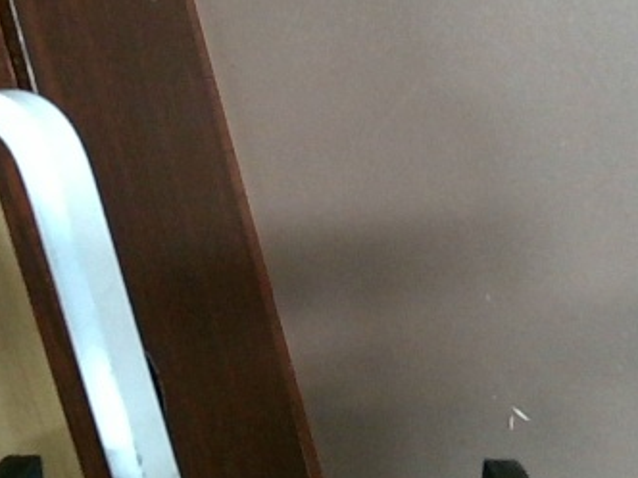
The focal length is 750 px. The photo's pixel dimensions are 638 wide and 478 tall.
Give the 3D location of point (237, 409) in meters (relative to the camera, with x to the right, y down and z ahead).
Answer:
(-0.028, 0.059, 0.260)

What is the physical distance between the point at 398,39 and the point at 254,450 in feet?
0.511

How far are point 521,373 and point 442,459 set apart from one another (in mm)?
49

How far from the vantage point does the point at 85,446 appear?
18.3 cm

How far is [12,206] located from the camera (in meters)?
0.176

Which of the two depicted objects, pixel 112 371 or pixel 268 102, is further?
pixel 268 102

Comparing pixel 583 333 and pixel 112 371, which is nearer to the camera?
pixel 112 371

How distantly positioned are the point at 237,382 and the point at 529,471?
117mm

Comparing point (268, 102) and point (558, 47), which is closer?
point (558, 47)

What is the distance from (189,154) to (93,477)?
0.121 metres

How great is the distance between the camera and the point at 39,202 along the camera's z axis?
14.5 cm

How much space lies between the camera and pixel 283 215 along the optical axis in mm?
295

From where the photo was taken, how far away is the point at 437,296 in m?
0.283

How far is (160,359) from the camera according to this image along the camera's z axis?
224 mm

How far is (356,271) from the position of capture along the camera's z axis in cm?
29.1

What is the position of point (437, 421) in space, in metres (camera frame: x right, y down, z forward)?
(0.046, 0.071, 0.293)

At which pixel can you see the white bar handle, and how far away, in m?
[104,325], 0.147 m

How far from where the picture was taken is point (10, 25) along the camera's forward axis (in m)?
0.192
